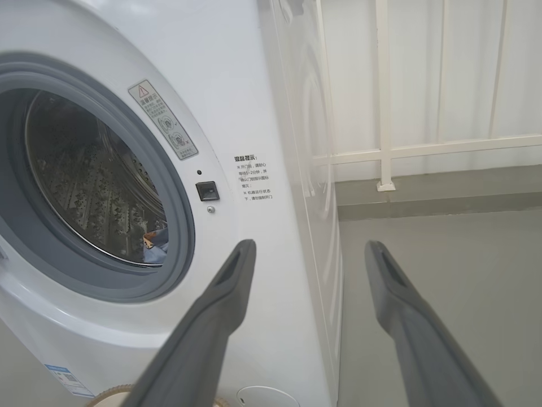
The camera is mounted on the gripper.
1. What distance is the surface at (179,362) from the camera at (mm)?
around 62 millimeters
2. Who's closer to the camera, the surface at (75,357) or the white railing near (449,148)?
the surface at (75,357)
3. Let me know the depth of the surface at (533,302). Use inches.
around 22.0 inches
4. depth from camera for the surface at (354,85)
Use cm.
around 104.0 centimeters
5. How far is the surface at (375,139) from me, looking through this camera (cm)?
around 109.8 centimeters
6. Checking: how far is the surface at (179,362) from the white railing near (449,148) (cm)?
around 122.0 centimeters
